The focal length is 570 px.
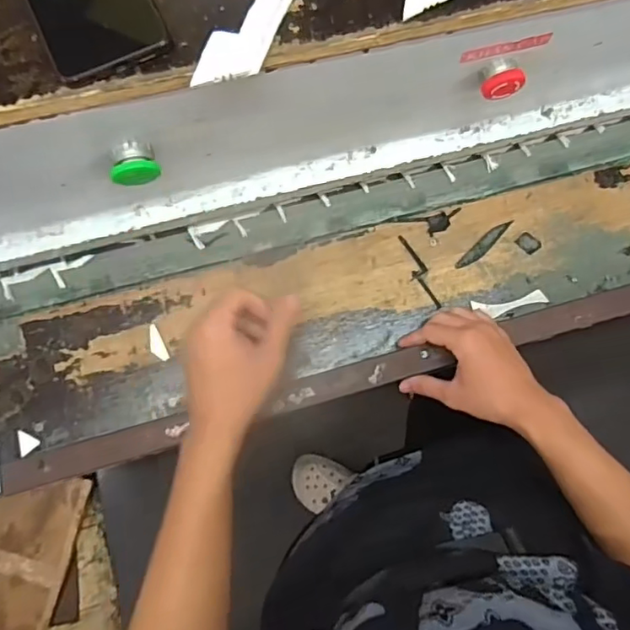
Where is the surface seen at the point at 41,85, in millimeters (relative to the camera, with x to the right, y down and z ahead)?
(-179, -154, 374)

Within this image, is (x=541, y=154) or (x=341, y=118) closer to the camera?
(x=341, y=118)

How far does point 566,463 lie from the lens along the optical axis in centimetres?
49.7

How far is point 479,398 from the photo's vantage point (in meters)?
0.53

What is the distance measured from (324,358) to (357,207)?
0.17m

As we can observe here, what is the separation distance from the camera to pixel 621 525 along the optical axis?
471mm

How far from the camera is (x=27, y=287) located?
2.120 ft

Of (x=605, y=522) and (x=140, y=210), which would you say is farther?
(x=140, y=210)

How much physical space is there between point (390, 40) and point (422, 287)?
310mm

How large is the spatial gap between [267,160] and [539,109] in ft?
1.00

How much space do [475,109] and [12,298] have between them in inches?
21.13

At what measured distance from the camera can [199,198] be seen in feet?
1.92

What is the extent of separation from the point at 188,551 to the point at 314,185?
13.52 inches

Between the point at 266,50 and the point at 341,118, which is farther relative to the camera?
the point at 341,118

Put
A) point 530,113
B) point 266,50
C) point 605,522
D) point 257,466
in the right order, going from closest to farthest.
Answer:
point 266,50 → point 605,522 → point 530,113 → point 257,466

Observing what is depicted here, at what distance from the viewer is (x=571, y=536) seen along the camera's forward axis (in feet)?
1.57

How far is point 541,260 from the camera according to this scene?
0.63 metres

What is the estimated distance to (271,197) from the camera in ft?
1.93

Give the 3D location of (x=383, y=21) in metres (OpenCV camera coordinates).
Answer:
(0.048, -0.209, 0.370)

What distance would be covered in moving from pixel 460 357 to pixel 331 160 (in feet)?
0.79

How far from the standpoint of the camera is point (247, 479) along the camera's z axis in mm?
1480

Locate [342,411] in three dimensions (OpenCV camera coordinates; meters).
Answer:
(0.078, 0.227, 1.477)

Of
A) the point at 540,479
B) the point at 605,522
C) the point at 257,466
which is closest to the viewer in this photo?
the point at 605,522
